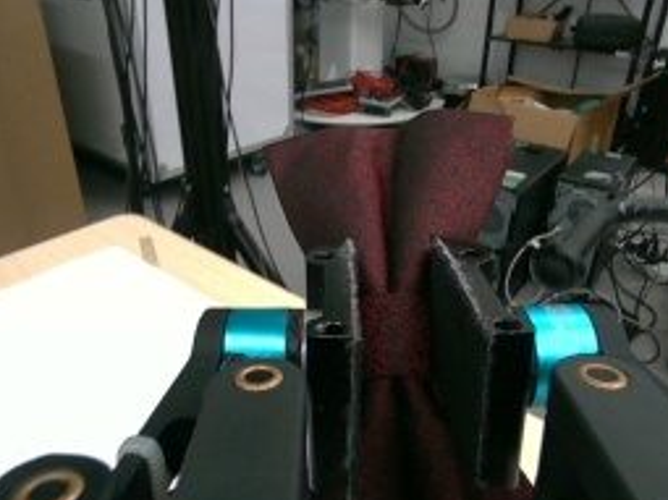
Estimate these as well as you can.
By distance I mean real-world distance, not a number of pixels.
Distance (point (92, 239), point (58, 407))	27cm
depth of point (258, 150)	240cm
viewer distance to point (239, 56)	219cm
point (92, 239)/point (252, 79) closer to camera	Point (92, 239)
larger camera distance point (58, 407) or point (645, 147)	Point (645, 147)
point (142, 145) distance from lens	115cm
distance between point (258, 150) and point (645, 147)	165cm
